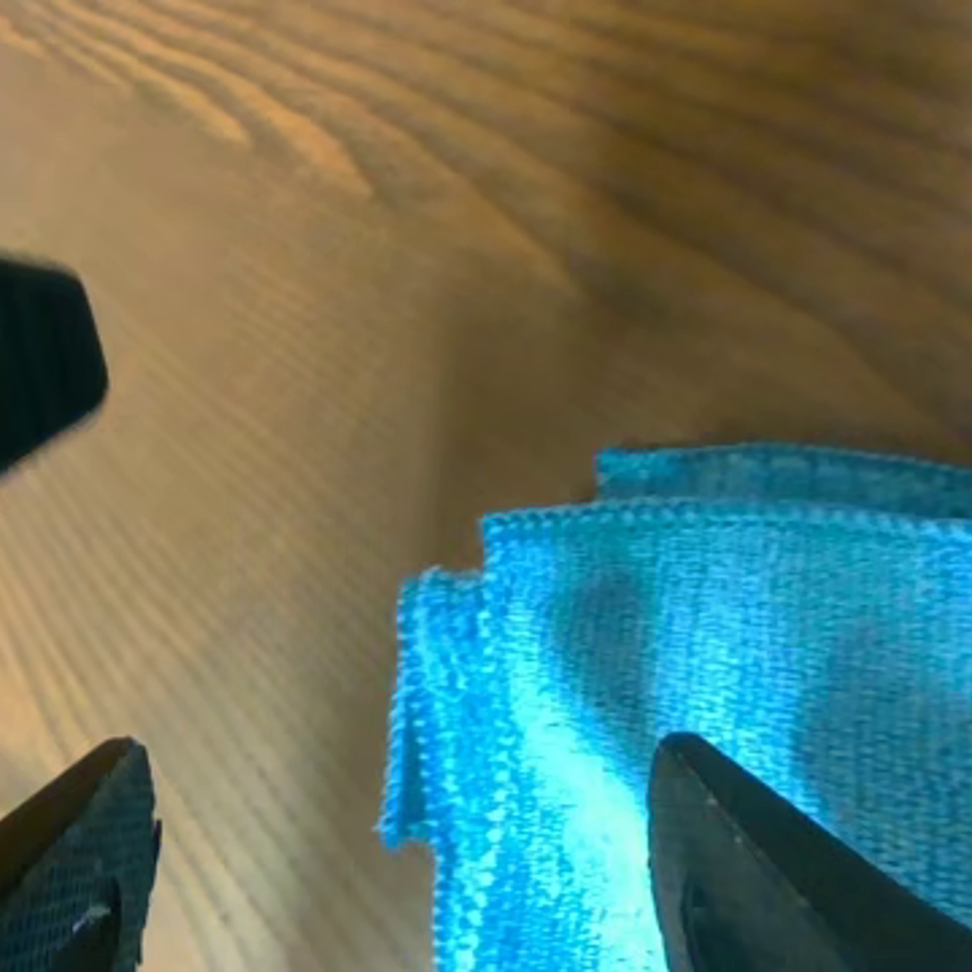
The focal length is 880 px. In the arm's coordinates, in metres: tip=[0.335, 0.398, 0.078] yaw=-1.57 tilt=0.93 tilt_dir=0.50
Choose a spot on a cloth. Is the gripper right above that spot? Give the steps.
Cloth: pixel (946, 638)
Going straight down, the gripper lands at: (562, 806)
Error right in the picture: about 0.055 m
Error up in the picture: about 0.023 m
Picture right, in the arm's axes = (cos(yaw), sin(yaw)) = (cos(-1.57), sin(-1.57)) = (0.001, -1.000)
Picture up, in the arm's axes = (-sin(yaw), cos(yaw)) = (1.000, 0.001)
Move = error right * picture right + error up * picture up = 0.055 * (0.001, -1.000) + 0.023 * (1.000, 0.001) = (0.023, -0.055) m
New position = tip + move = (0.335, 0.398) + (0.023, -0.055) = (0.358, 0.343) m
Length of the move = sqrt(0.023^2 + (-0.055)^2) = 0.060 m
Lined up (within 0.02 m)? 0.060 >= 0.02, so no
